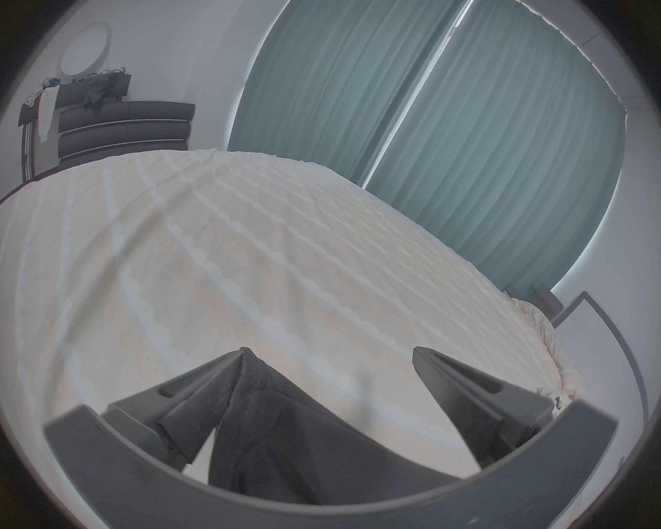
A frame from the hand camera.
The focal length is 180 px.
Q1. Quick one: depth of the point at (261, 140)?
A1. Close to 1429 mm.

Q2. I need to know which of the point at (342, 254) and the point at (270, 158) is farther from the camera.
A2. the point at (270, 158)

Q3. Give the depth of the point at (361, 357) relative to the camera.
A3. Roughly 164 mm from the viewpoint.

